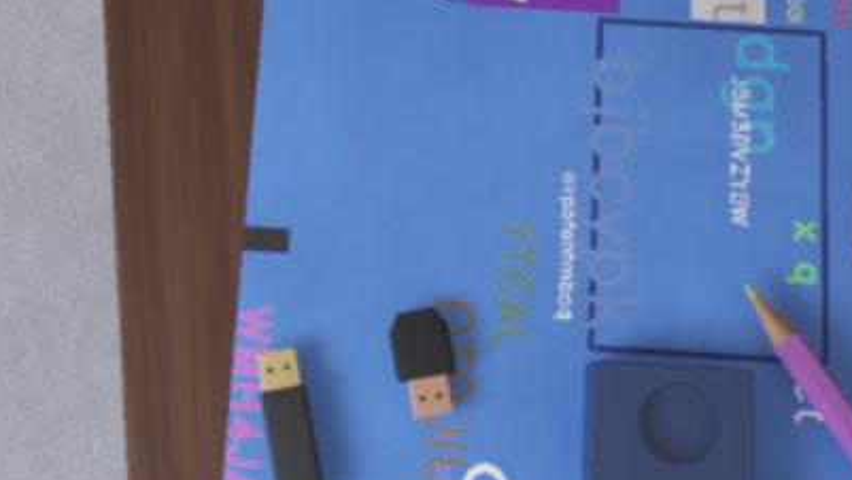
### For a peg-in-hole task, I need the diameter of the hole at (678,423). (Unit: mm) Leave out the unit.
25

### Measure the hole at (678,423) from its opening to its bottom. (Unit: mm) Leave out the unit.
3

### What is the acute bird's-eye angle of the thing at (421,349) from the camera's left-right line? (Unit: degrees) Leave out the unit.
80

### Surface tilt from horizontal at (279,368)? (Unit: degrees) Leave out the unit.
0

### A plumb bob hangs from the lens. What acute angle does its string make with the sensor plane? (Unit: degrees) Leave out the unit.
79

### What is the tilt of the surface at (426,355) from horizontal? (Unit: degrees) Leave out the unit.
0

